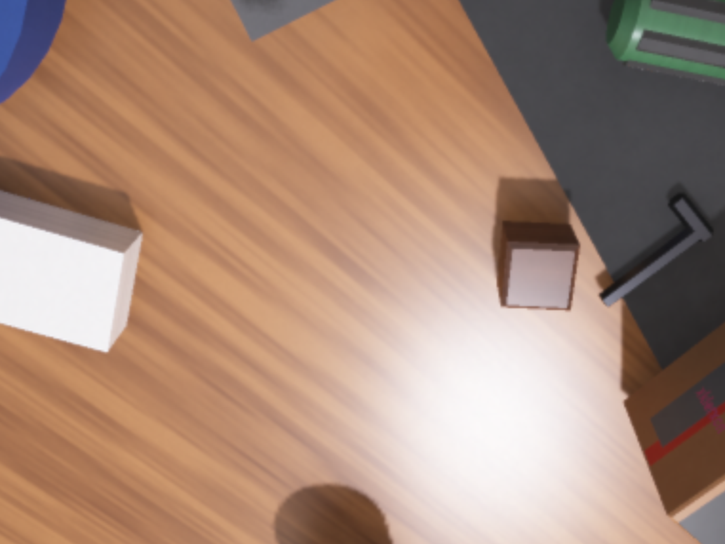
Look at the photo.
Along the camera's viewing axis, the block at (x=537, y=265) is 21.9 centimeters out.
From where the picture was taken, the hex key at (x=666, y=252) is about 22.7 centimeters away.
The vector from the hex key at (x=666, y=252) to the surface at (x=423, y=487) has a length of 10.9 centimeters.
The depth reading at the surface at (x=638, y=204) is 22.7 centimeters.
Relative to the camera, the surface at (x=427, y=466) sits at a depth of 26.9 centimeters.
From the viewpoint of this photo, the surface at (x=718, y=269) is 23.2 centimeters away.
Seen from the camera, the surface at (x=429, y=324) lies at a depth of 24.9 centimeters.
